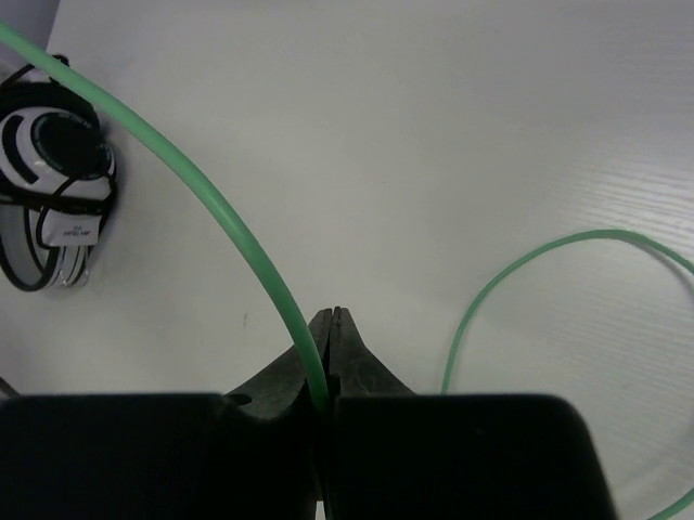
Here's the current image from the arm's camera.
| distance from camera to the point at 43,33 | 55.4 cm. |
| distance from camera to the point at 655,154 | 20.9 cm. |
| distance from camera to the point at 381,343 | 26.8 cm. |
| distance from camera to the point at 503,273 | 23.7 cm. |
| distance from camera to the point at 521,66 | 24.6 cm. |
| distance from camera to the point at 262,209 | 32.7 cm. |
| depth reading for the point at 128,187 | 41.1 cm. |
